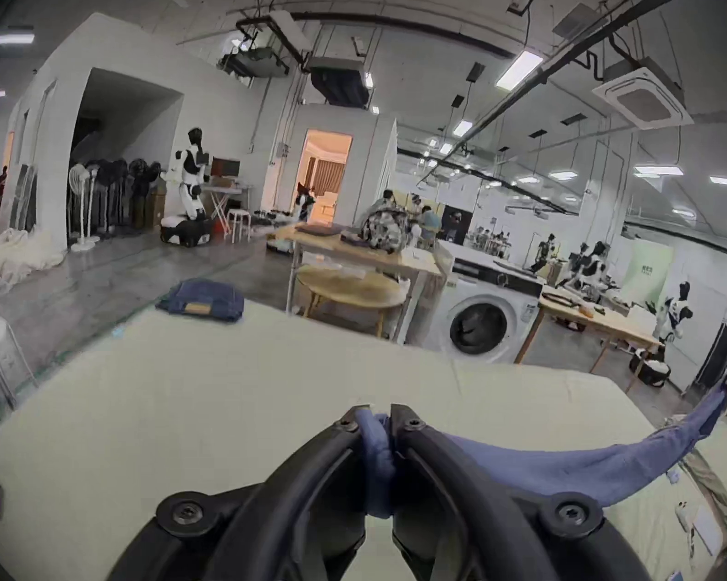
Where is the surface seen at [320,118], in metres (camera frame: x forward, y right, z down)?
(5.347, -1.066, -4.122)

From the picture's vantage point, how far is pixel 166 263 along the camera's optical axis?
7.639 feet

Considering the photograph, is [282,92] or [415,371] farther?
[282,92]

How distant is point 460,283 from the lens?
4.291ft

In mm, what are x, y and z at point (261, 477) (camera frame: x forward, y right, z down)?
(344, -174, 313)

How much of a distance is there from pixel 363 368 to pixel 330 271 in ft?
4.134

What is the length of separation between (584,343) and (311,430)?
4.479m

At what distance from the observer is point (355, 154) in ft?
18.374

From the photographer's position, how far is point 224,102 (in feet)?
12.714

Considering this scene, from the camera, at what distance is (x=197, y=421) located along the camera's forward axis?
1.307 feet

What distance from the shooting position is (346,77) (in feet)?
12.874

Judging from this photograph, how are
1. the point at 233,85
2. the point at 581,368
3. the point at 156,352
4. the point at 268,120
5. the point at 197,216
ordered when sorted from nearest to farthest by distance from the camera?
1. the point at 156,352
2. the point at 581,368
3. the point at 197,216
4. the point at 233,85
5. the point at 268,120

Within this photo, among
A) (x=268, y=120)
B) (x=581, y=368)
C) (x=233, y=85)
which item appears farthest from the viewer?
(x=268, y=120)

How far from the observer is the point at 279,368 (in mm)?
623

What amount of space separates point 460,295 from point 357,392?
0.919 m

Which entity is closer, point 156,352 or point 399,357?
point 156,352

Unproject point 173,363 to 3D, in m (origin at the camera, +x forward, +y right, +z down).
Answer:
(0.506, -0.459, 0.172)

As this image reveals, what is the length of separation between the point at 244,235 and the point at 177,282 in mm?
2349

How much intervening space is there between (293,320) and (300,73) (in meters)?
6.419

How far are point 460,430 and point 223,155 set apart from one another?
19.576ft

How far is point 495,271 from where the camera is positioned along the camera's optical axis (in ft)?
4.155

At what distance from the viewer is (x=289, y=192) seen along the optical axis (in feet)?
19.467
